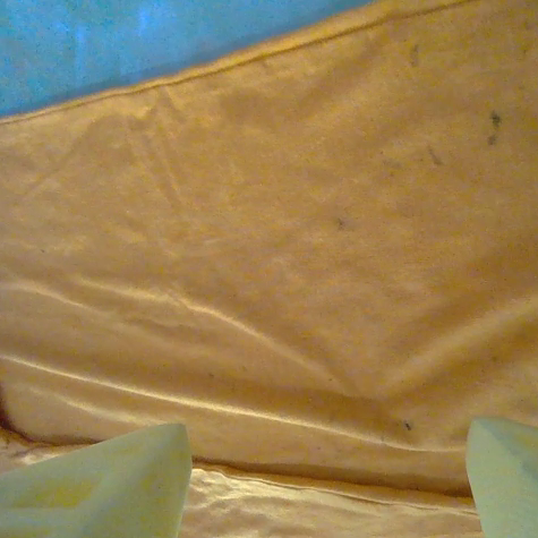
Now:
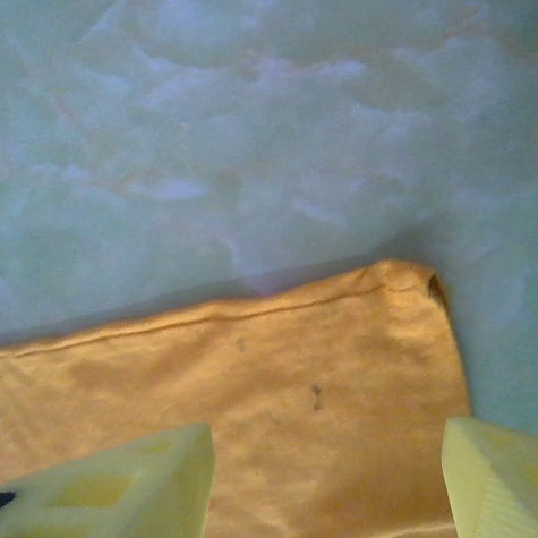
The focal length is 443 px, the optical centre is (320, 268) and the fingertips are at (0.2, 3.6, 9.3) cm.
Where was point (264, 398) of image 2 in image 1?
[429, 129]
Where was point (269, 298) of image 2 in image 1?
out of view
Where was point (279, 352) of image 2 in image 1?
[459, 65]
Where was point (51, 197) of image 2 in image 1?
out of view
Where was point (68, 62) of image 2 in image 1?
out of view
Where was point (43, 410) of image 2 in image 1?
[191, 151]
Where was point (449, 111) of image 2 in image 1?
out of view
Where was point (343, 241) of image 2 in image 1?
out of view
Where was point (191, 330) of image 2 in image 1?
[360, 38]
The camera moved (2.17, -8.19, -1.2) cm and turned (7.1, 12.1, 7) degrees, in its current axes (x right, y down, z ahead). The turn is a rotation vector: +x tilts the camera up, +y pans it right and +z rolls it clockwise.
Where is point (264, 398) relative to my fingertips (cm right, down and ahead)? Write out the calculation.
Match in image 1: (429, 129)
Lens distortion: small
Without the rotation = (429, 129) rotated by (-7.1, -12.1, -7) degrees = (318, 184)
Disparity in y = 184 - 398 = -214 px
Pixels from centre = 184 - 268 = -84 px
Depth = (focal length × move down - pixels from centre × move ahead) / disparity = (443 × (-8.19) - (-84) × (-1.2)) / (-214) = (-3628.17 - 100.8) / (-214) = -3728.97 / (-214) = 17.4 cm
Right of the camera = (x - centre x) × depth / focal length = (264 - 320) × 17.4 / 443 = -2.2 cm
Down from the camera = (y - centre y) × depth / focal length = (398 - 268) × 17.4 / 443 = 5.1 cm
From the fingertips = (right, down, depth) - fingertips = (-2.2, 5.1, 17.4) - (0.2, 3.6, 9.3) = (-2.4, 1.5, 8.1) cm
Between the fingers? no
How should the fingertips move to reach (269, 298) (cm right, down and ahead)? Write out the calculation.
Match in image 1: out of view, so can't triangulate
Depth ≈ 16.2 cm
Right of the camera = (x - centre x) × depth / focal length = (269 - 320) × 16.2 / 443 = -1.9 cm
Down from the camera = (y - centre y) × depth / focal length = (298 - 268) × 16.2 / 443 = 1.1 cm
From the fingertips = (right, down, depth) - fingertips = (-1.9, 1.1, 16.2) - (0.2, 3.6, 9.3) = (-2.1, -2.5, 6.9) cm
Between the fingers? no
